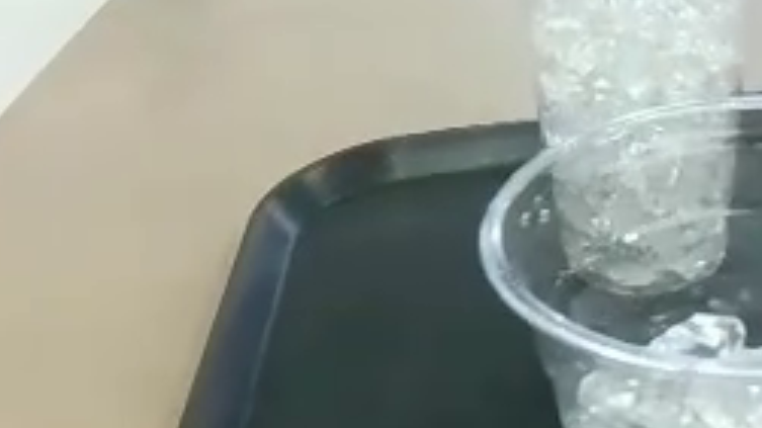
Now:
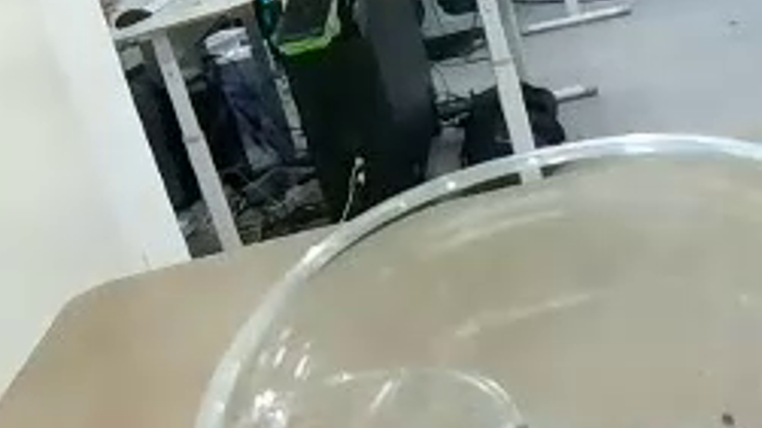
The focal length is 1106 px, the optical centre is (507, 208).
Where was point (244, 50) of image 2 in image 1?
out of view
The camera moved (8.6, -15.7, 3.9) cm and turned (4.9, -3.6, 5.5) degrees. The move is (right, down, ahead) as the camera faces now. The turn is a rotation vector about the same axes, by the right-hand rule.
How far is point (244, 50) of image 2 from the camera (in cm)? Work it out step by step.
Same point in image 1: out of view, so can't triangulate
Depth ≈ 360.7 cm
